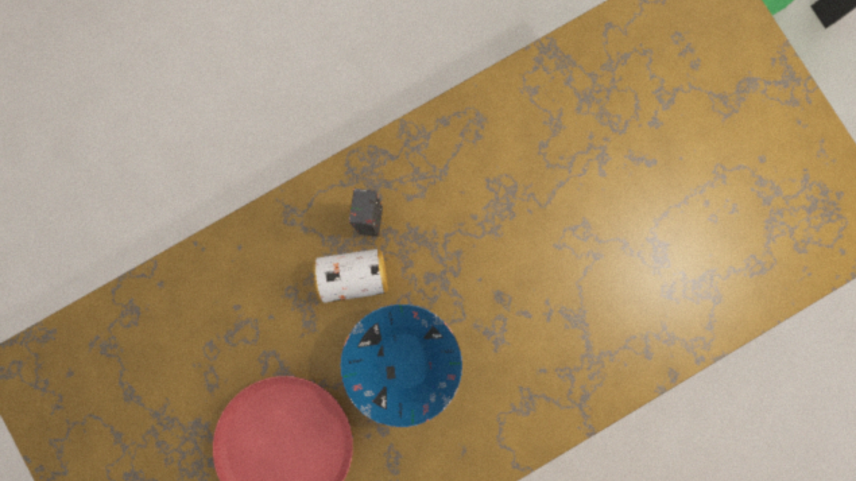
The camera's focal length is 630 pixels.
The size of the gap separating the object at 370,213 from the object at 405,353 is 122 mm.
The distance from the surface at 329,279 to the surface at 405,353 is 182 mm.
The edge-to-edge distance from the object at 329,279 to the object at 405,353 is 40 mm.
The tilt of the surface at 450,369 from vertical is 26 deg.
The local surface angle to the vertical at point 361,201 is 90 deg.
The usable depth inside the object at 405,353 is 92 mm.
